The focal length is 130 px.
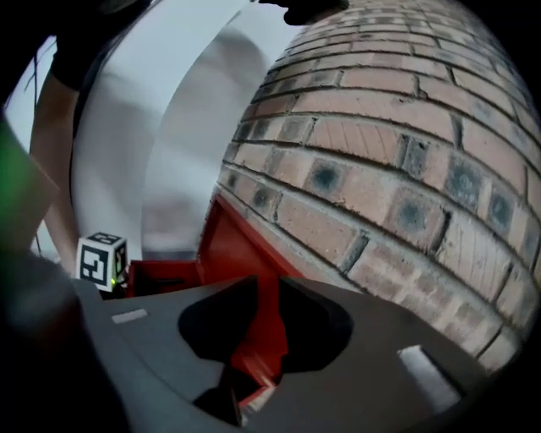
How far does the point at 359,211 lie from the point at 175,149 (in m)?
0.380

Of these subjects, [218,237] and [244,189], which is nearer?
[244,189]

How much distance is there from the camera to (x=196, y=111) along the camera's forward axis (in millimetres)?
234

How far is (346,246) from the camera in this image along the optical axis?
0.119 meters

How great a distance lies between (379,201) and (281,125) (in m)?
0.195

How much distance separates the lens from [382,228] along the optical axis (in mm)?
98

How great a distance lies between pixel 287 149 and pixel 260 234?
0.458 feet

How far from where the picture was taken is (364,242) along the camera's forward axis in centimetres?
10.8

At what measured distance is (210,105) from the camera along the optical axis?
0.245 m

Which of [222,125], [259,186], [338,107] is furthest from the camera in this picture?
[222,125]

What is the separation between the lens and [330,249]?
5.08 inches

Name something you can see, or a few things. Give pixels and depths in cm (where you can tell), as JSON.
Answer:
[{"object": "pale wall panel", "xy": [169, 126], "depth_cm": 21.5}, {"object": "brick wall", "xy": [406, 170]}]

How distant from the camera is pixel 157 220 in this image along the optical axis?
0.924ft

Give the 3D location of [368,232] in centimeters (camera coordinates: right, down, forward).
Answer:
(9.6, 1.8, 10.6)

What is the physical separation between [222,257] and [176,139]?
0.992 ft

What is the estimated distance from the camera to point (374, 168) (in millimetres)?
105

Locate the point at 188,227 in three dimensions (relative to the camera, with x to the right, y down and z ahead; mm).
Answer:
(-248, 40, 345)

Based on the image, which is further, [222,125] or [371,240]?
[222,125]
